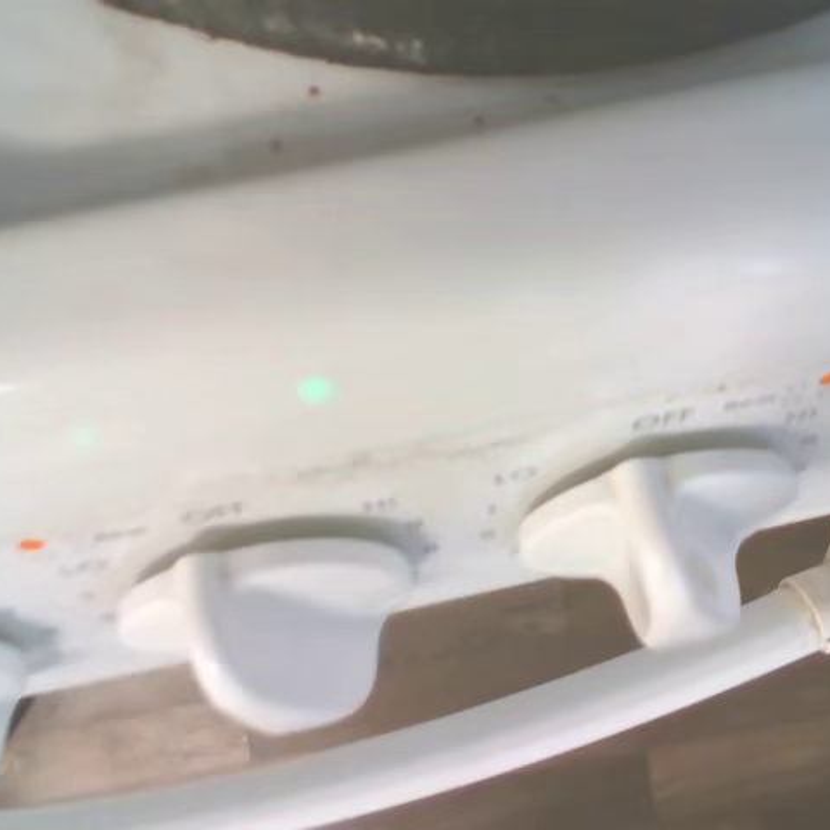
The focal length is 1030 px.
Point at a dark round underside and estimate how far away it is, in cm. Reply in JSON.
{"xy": [415, 35], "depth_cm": 12.9}
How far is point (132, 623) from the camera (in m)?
0.171
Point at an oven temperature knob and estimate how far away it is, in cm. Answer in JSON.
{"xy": [277, 621], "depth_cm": 16.5}
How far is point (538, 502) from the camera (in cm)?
17.9
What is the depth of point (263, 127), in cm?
13.3
